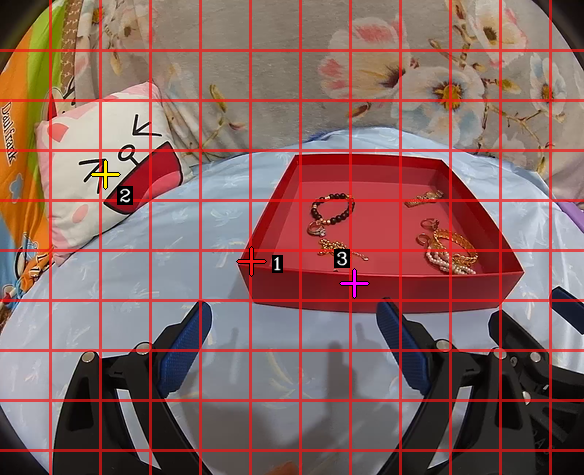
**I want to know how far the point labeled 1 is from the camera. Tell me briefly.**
The point labeled 1 sits 0.181 metres from the camera.

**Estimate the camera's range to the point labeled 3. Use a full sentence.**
Measured from the camera, the point labeled 3 is 0.147 metres away.

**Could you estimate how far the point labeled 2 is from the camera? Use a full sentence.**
The distance between the camera and the point labeled 2 comes out to 0.297 metres.

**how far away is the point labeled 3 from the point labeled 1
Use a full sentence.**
Taking depth into account, the point labeled 1 and the point labeled 3 are 0.084 metres apart.

